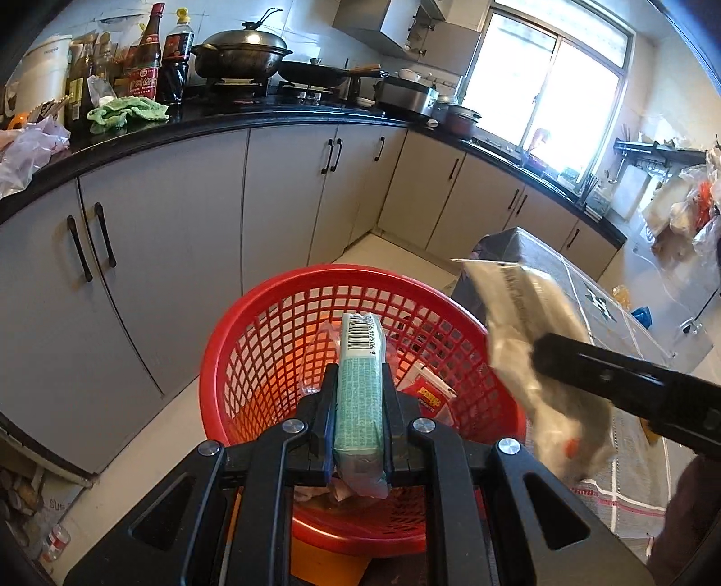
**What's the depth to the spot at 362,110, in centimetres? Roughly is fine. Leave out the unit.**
105

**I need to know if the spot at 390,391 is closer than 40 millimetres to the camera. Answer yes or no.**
No.

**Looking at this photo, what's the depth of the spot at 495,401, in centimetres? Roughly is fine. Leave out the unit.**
18

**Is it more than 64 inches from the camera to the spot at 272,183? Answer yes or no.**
No.

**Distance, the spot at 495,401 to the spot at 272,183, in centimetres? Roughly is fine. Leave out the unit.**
72

